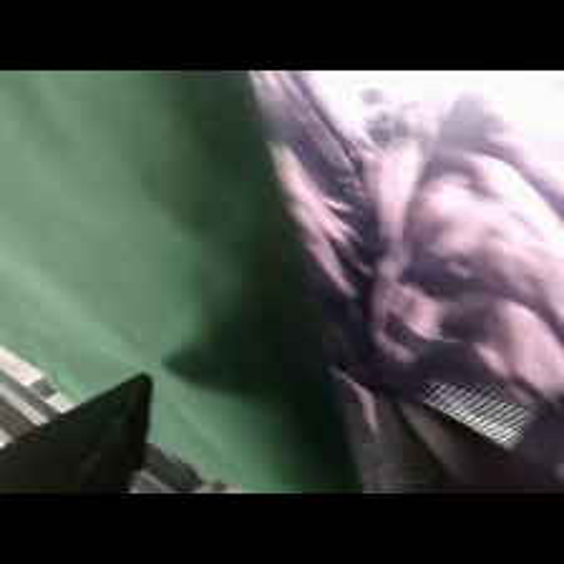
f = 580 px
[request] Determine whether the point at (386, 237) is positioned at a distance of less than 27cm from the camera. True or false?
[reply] True
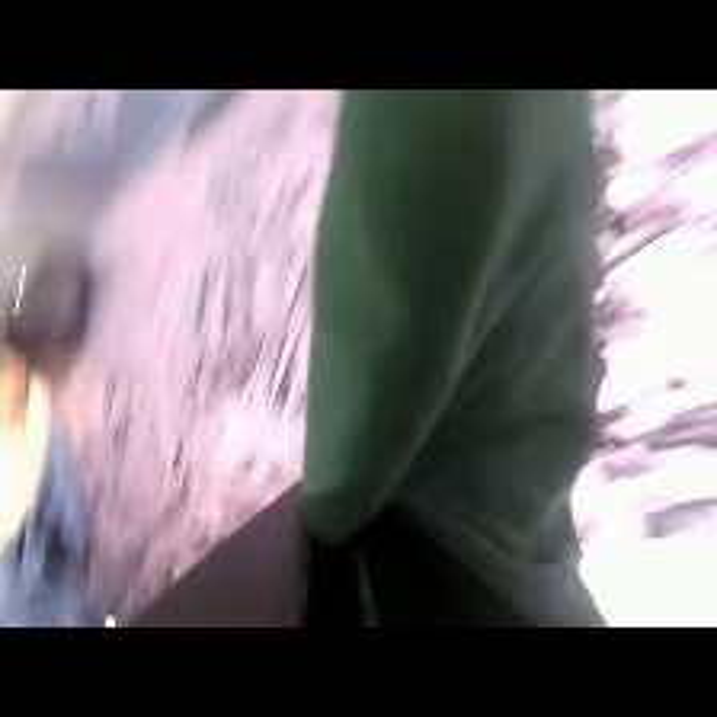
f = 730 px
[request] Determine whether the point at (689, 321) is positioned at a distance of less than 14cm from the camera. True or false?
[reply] False
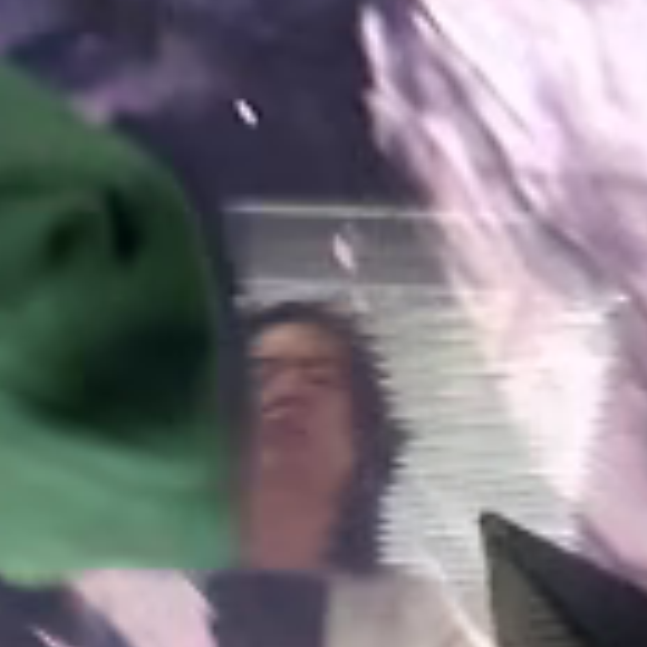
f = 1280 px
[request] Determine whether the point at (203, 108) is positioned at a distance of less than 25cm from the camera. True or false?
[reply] True
